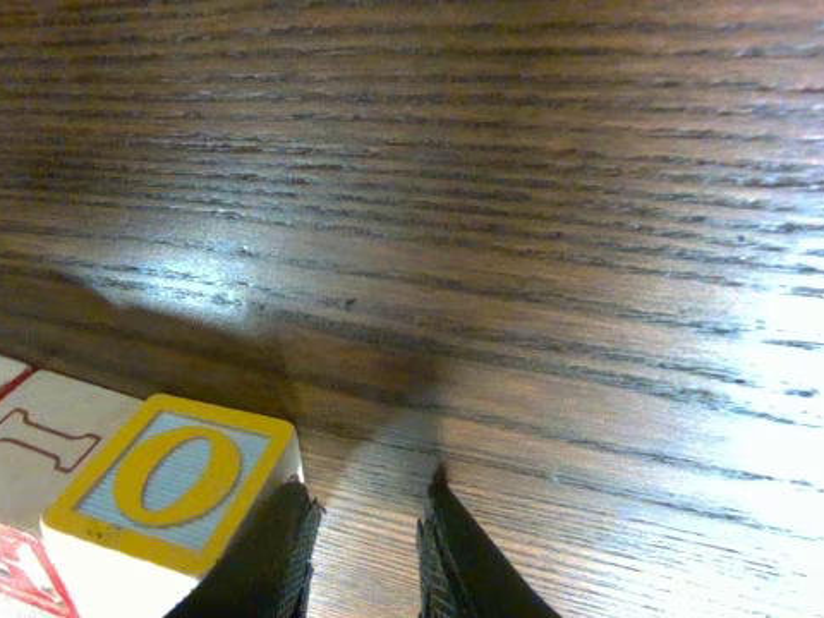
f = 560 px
**Question:** For the next grasp on the yellow-faced block at (151, 508), shift left or shift right?
**Answer:** left

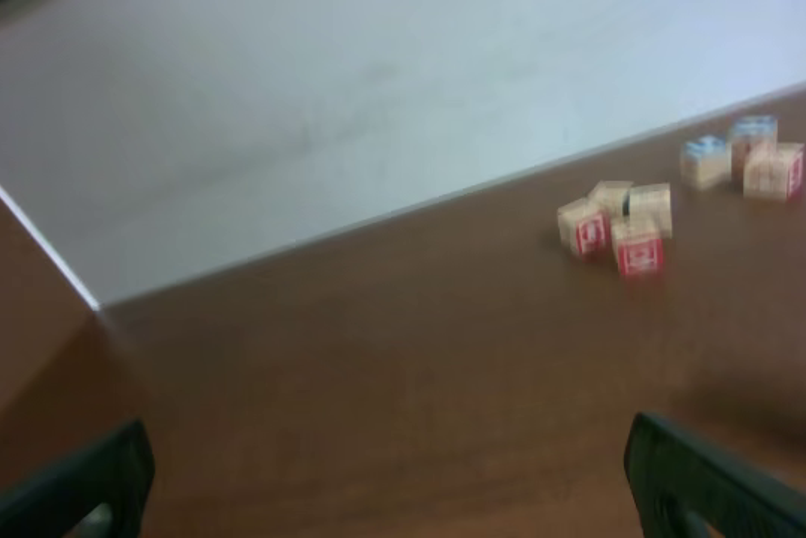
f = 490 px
**Question:** For the next grasp on the tan block at (773, 163), shift left or shift right?
**Answer:** right

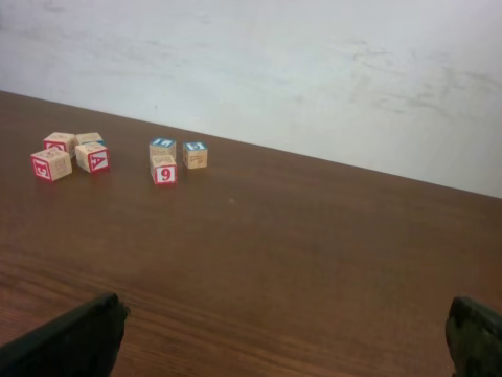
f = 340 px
**Question:** For the next grasp on the tan block at (50, 161), shift left or shift right?
**Answer:** left

